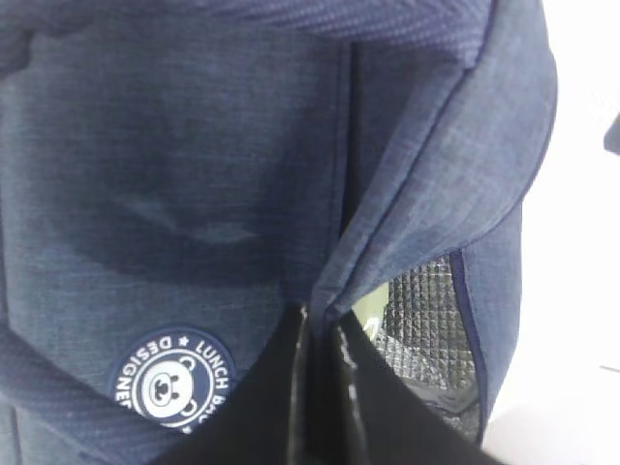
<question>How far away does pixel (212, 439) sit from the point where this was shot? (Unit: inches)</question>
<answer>~2.6 in</answer>
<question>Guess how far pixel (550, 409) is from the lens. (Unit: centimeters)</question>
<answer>~60.7 cm</answer>
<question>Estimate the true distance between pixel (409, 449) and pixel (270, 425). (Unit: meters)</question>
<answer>~0.020 m</answer>
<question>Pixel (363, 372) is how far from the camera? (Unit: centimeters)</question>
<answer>~8.6 cm</answer>
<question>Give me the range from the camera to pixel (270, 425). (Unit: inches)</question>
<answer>~2.7 in</answer>
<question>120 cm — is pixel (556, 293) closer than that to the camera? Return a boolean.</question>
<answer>True</answer>
